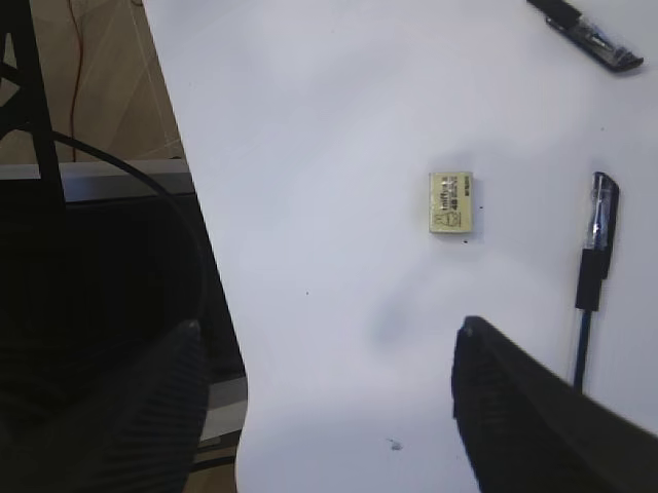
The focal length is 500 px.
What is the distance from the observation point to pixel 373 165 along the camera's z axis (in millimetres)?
288

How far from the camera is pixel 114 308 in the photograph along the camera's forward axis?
0.50 metres

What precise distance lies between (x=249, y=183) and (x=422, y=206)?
0.345 feet

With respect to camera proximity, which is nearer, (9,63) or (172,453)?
(172,453)

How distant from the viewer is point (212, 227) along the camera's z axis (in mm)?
311

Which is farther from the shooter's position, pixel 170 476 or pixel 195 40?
pixel 195 40

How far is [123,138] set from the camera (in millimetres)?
1241

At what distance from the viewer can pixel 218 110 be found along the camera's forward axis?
12.50 inches

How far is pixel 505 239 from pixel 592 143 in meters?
0.07

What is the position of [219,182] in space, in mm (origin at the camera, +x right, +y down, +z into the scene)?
(-69, -28, 313)

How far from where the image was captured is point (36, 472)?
0.208 feet

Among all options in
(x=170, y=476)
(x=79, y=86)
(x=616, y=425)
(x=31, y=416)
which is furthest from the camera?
(x=79, y=86)

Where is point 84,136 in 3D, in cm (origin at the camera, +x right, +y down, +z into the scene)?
(-61.5, -22.6, 127.0)

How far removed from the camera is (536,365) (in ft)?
0.31

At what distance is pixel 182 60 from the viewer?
32.8 centimetres

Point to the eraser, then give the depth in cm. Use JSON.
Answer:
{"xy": [451, 202], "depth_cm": 26.2}

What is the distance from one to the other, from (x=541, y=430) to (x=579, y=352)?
0.20 meters

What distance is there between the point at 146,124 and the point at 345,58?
1046 millimetres
